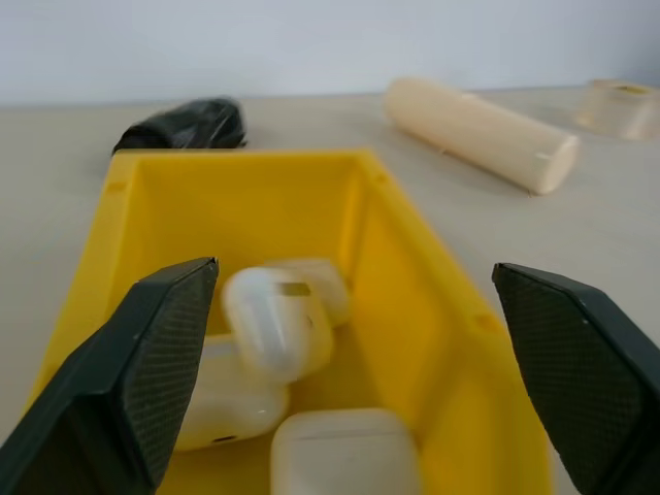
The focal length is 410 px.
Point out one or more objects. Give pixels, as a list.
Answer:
- white case (276, 325)
- bin (433, 310)

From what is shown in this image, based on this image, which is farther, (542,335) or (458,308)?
(458,308)

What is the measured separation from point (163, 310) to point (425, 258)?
0.107m

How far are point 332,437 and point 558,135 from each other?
1.197 ft

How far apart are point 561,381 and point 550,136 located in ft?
1.237

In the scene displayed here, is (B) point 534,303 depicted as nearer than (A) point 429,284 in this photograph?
Yes

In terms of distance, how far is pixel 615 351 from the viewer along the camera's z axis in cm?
6.1

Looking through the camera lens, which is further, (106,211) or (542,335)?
(106,211)

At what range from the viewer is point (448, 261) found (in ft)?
0.491

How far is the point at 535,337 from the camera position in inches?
3.24

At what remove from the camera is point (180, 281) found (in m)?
0.077

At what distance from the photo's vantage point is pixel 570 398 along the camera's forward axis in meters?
0.070

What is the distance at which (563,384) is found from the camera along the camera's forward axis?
0.237 ft

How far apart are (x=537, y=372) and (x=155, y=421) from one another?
0.072m

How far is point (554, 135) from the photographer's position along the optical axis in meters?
0.382

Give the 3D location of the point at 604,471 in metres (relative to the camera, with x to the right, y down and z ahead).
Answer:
(0.043, 0.035, 0.063)

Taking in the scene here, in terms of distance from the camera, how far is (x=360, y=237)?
0.210 meters

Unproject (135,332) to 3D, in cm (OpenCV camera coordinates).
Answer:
(-3.0, 1.3, 6.2)
